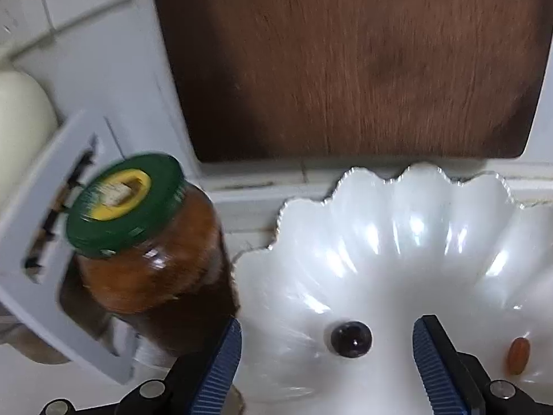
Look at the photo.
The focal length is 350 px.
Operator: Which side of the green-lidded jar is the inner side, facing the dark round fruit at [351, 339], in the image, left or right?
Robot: Right.
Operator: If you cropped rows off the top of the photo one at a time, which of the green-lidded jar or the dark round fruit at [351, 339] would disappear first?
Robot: The green-lidded jar.
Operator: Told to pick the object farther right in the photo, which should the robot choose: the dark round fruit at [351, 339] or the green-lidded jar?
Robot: The dark round fruit.
